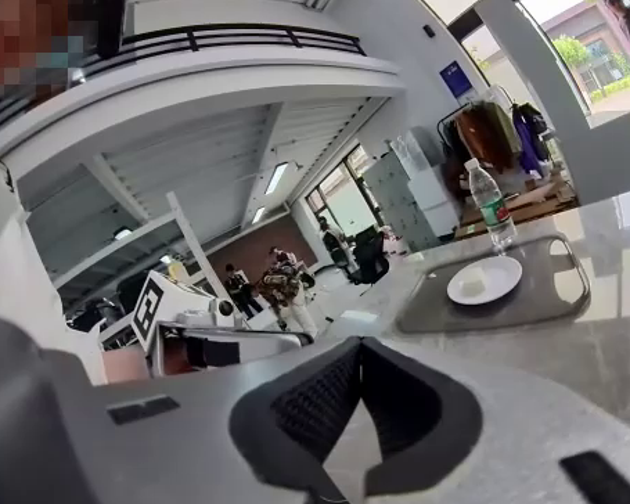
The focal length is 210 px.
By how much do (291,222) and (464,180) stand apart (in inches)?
162.03

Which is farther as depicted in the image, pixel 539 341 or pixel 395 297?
pixel 395 297

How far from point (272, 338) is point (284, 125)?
3359 millimetres

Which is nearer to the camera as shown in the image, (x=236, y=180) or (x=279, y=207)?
(x=236, y=180)

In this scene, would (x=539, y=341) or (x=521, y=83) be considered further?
(x=521, y=83)

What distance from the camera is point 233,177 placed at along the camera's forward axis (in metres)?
3.629

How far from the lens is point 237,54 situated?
4.650ft

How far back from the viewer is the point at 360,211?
15.822ft

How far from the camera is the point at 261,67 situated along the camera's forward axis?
5.251 ft

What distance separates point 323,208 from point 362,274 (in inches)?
108.53

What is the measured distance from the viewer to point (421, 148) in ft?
8.315

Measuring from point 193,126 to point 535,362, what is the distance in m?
2.861

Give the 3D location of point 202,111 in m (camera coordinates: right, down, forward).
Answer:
(-1.007, -1.145, 1.501)

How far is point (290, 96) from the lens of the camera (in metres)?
1.888

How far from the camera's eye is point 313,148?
13.723 ft

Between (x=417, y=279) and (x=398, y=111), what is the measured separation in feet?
11.519

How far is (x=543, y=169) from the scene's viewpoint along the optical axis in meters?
1.360

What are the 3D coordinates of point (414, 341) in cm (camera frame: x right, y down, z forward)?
(17.7, 17.0, 34.3)

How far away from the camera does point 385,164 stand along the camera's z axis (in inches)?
124.76

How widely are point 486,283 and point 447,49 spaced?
347.0cm

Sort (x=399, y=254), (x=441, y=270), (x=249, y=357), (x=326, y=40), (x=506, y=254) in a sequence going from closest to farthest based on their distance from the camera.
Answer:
1. (x=249, y=357)
2. (x=506, y=254)
3. (x=441, y=270)
4. (x=326, y=40)
5. (x=399, y=254)

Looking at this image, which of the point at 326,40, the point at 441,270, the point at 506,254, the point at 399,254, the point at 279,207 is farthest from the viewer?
the point at 279,207

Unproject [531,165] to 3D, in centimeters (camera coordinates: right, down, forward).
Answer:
(245.3, -98.0, 147.0)
